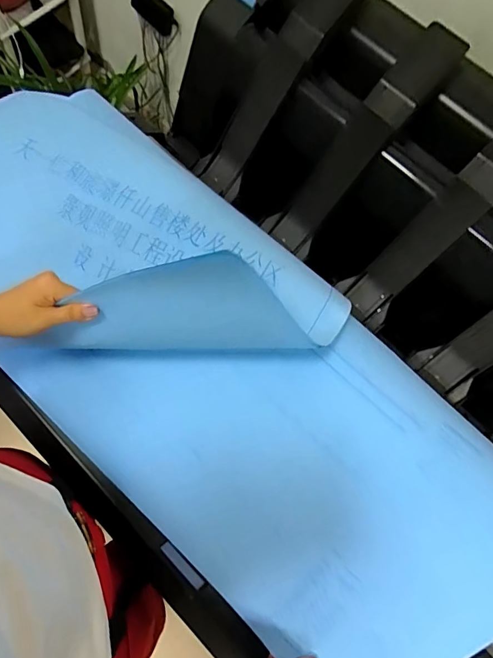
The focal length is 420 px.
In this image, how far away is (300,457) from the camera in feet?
1.78

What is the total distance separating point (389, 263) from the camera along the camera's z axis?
0.66 m

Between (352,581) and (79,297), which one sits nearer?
(79,297)

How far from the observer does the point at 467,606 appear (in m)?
0.49

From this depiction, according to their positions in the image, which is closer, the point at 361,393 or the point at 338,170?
the point at 361,393

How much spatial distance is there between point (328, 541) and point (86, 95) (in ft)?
2.46

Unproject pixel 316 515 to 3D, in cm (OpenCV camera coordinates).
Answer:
(8.5, 23.8, 52.5)

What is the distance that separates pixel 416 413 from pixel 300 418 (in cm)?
14.1

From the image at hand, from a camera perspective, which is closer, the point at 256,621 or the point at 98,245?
the point at 256,621

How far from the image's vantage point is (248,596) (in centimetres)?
49.9

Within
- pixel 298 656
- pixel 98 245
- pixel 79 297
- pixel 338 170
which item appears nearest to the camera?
pixel 79 297

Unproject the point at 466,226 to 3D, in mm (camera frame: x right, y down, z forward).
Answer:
(270, -123, 603)

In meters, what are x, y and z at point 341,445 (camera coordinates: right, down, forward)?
(0.114, 0.151, 0.538)

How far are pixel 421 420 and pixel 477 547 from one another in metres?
0.16

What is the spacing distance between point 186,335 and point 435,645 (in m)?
0.46

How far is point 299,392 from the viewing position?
21.26 inches

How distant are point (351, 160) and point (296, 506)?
47.1cm

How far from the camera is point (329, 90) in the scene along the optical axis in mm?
683

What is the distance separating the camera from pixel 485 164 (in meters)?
0.59

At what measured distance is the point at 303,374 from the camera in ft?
1.76

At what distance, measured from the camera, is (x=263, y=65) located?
2.159 feet

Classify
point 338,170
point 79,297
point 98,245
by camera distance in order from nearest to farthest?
point 79,297 → point 98,245 → point 338,170

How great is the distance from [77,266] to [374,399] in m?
0.44
